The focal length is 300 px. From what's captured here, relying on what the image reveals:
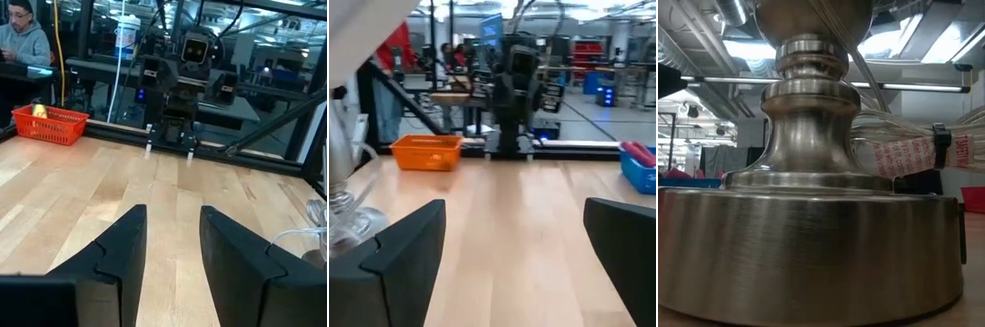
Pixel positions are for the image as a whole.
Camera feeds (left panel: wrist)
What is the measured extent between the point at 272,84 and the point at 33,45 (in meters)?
2.779

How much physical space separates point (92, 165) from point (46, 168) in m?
0.091

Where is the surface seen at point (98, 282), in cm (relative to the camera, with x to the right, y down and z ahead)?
(-1.0, 1.8, 4.2)

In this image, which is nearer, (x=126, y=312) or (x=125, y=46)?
(x=126, y=312)

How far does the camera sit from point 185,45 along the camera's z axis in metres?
0.565

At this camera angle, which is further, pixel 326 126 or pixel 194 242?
pixel 326 126

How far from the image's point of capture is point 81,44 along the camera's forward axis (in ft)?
3.924

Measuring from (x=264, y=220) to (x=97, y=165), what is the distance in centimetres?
33.5

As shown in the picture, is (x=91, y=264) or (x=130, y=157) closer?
(x=91, y=264)

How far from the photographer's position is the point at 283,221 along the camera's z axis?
53.6 centimetres

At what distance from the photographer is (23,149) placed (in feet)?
1.974

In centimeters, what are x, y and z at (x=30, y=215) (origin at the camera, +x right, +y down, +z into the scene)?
(-18.5, 7.2, 39.5)

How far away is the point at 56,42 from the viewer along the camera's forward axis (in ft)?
8.483

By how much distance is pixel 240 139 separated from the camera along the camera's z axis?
783 millimetres

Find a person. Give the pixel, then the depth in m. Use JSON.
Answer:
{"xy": [19, 45], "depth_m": 2.570}

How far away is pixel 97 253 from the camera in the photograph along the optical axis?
67mm

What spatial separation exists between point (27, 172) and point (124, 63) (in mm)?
866

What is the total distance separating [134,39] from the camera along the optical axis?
1.463 metres
